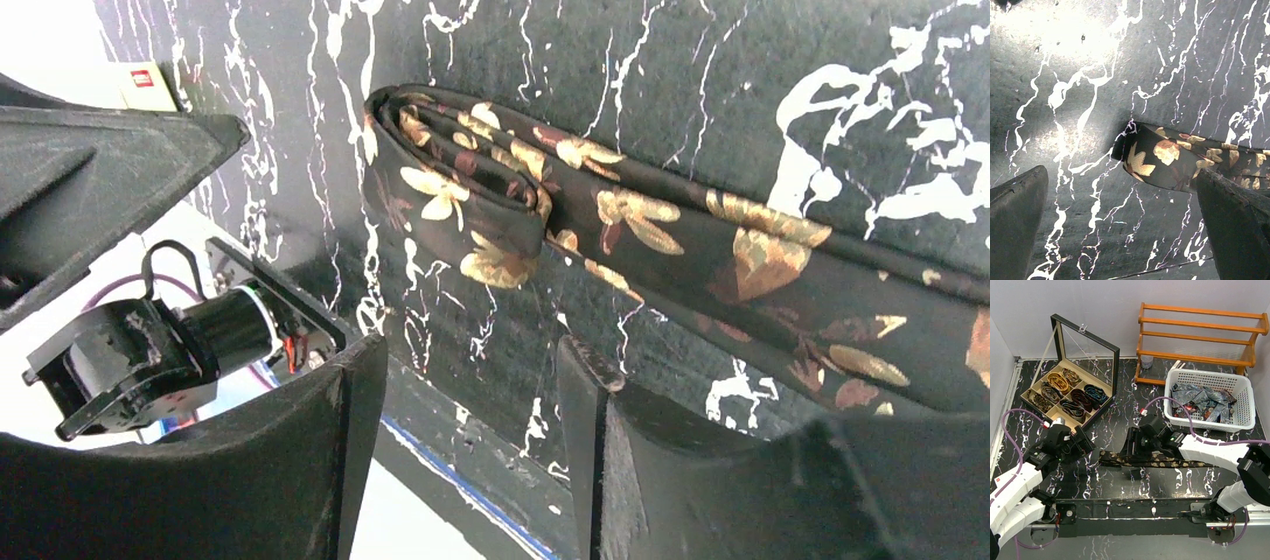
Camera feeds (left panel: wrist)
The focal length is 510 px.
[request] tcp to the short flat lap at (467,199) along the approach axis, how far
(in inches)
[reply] roughly 2 in
